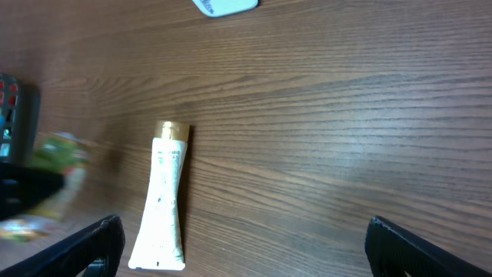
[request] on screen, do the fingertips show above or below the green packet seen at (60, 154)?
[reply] The fingertips appear below the green packet seen at (60, 154) in the shot.
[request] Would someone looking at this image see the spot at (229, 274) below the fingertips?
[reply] Yes.
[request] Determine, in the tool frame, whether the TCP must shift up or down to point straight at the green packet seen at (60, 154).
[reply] You'd move down.
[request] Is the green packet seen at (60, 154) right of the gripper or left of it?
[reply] Easy: left.
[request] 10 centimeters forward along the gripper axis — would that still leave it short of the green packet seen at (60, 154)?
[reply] yes
